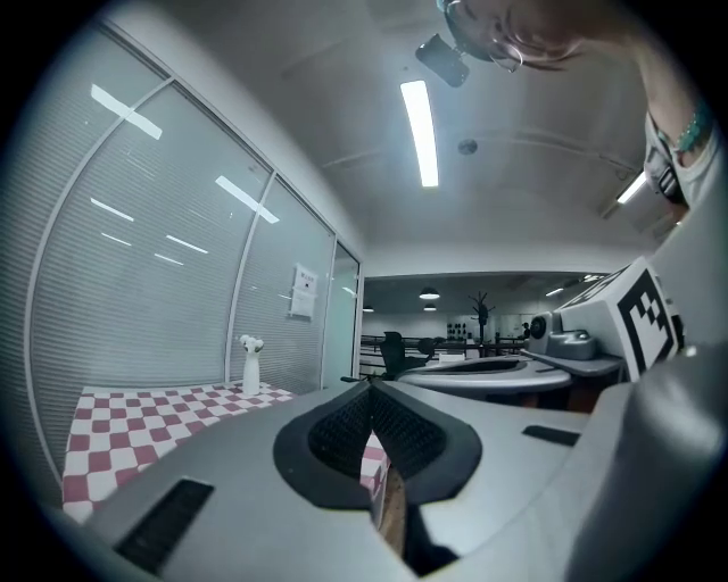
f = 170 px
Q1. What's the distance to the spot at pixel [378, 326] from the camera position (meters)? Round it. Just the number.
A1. 5.0

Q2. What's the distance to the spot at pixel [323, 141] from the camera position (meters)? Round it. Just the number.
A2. 1.7

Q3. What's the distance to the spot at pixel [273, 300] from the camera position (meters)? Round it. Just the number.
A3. 1.2

